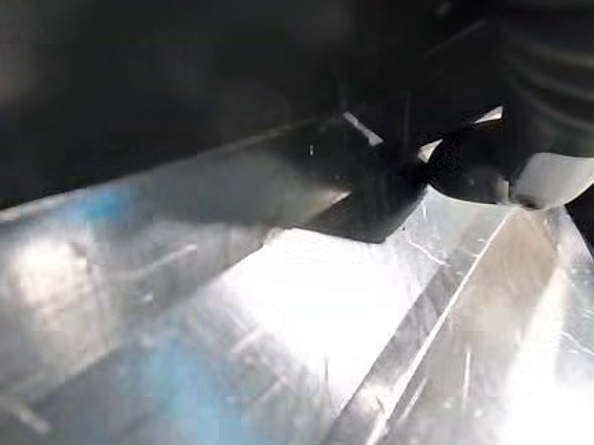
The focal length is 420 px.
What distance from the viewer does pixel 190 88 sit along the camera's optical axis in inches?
2.38

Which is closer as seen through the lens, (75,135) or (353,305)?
(75,135)

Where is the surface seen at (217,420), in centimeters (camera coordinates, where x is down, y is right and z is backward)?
(2.9, -1.2, -6.2)

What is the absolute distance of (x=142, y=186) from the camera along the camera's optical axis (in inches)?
2.59

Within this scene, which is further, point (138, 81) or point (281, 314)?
point (281, 314)

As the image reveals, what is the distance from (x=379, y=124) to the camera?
122mm

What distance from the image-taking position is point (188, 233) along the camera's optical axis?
6.9 centimetres

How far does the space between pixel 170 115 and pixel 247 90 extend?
0.042 feet

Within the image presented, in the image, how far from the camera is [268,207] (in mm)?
80

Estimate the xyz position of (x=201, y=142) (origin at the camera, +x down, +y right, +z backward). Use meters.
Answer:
(-0.014, -0.016, -0.071)

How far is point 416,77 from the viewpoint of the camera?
105mm

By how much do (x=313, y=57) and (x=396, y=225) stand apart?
0.052 metres

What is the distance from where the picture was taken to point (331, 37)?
2.60 inches

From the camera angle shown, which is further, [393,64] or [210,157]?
[393,64]

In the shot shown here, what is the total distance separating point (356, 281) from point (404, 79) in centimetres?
5.4

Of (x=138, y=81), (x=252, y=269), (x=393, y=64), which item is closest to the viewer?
(x=138, y=81)

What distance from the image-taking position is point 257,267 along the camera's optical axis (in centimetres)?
7.6

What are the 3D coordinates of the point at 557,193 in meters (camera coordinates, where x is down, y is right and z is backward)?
(-0.006, 0.053, -0.084)

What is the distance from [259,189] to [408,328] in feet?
0.161

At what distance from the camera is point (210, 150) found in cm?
7.4

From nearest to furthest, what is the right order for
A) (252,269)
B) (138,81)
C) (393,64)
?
(138,81) → (252,269) → (393,64)

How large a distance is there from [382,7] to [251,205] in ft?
0.140
